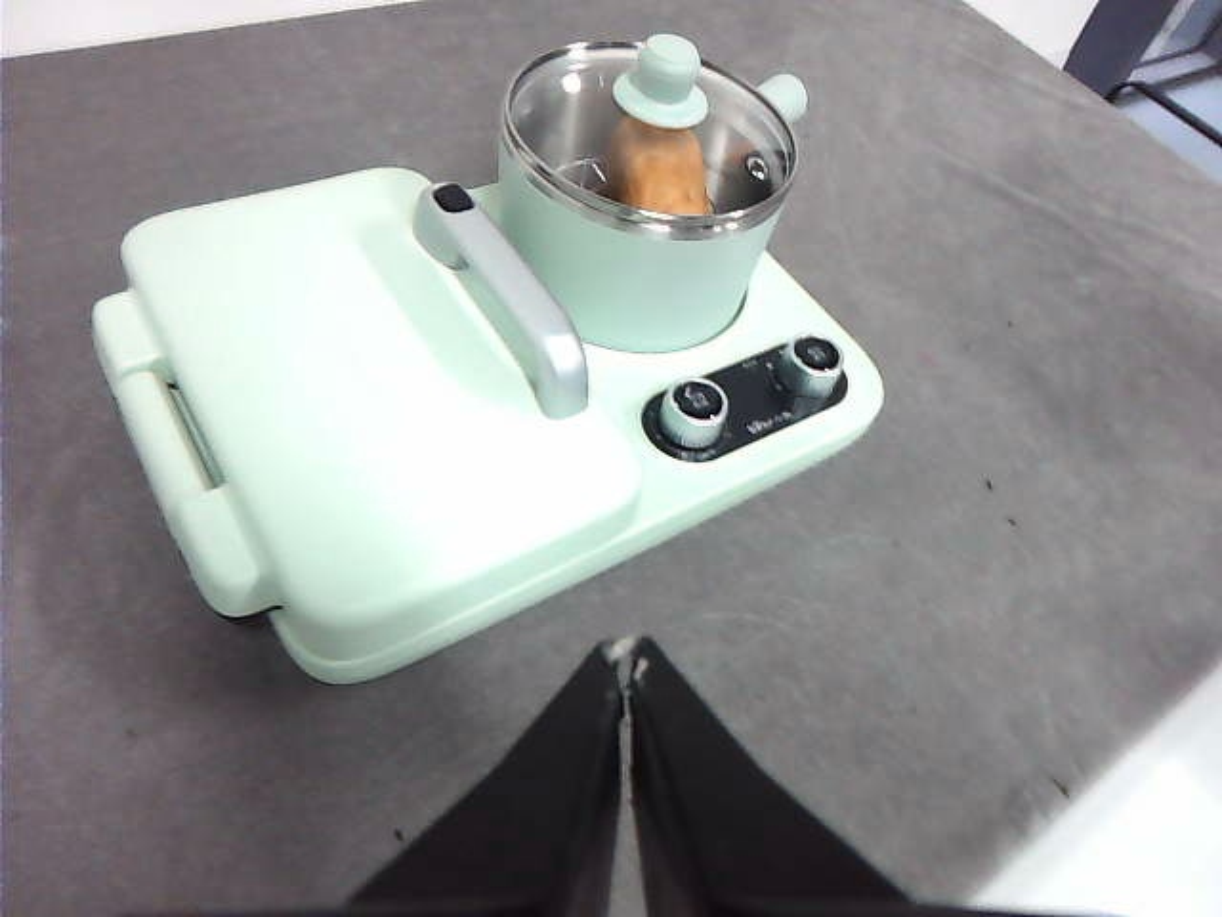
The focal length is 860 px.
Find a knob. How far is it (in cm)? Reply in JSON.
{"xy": [694, 411], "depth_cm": 43.8}
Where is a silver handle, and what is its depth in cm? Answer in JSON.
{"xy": [455, 230], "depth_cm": 41.1}
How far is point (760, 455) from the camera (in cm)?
45.1
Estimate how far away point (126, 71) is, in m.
0.637
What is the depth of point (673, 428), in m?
0.439
